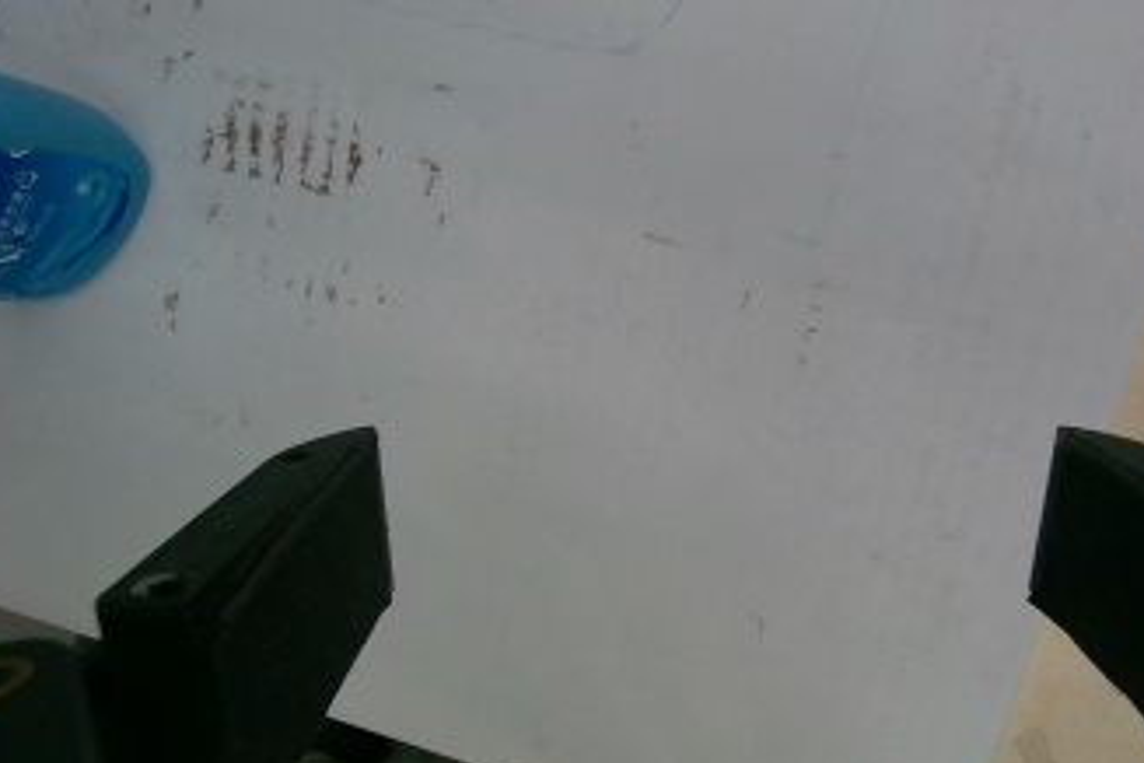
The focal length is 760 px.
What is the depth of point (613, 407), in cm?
30.6
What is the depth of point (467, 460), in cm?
31.7
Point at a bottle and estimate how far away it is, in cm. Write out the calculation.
Position in the image: (26, 176)
Opposite edges: (24, 85), (24, 295)
Size in pixels = 295 - 85 = 210 px
True size ≈ 8.1 cm
Depth = focal length * true size / size in pixels = 760 * 8.1 / 210 = 29.3 cm
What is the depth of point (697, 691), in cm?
31.4
